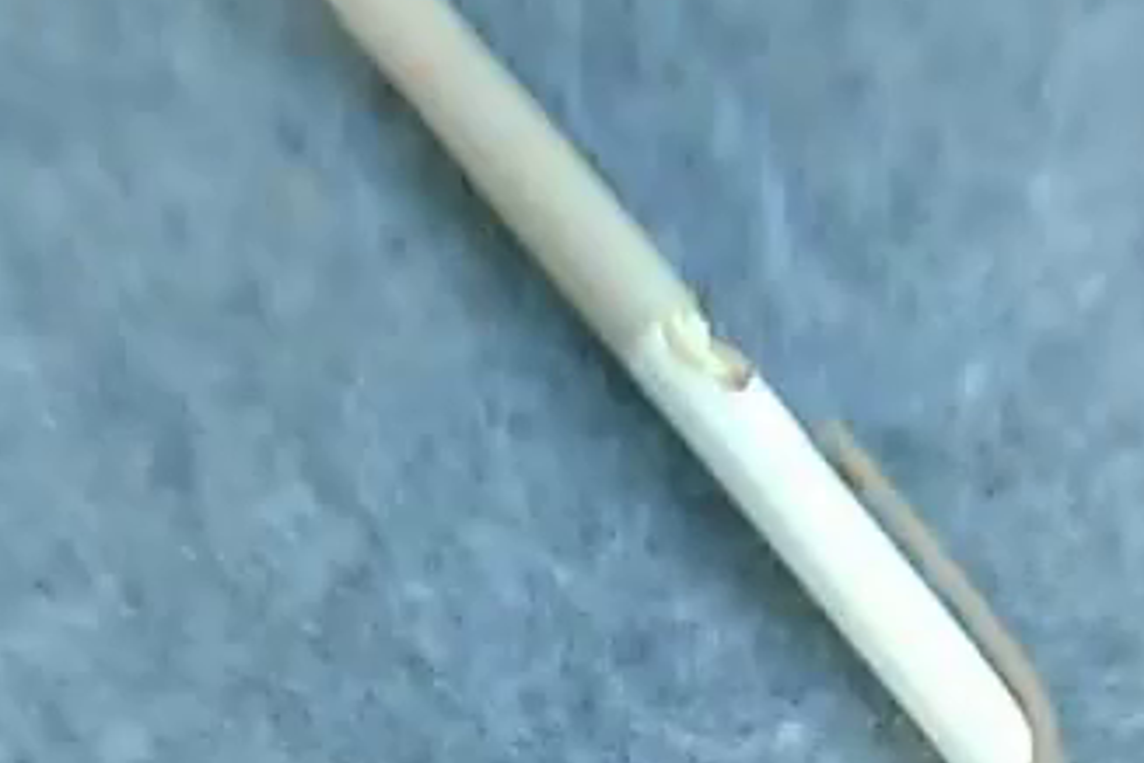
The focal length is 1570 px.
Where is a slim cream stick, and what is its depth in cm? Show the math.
Pixel: (540, 183)
Opposite edges: (671, 421), (744, 361)
Size in pixels = √((744 − 671)² + (421 − 361)²) = 94 px
Actual size ≈ 1.0 cm
Distance = focal length × actual size ÷ size in pixels = 1570 × 1.0 ÷ 94 = 16.7 cm
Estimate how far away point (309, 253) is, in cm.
18.2
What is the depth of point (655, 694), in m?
0.176
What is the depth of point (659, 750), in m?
0.175
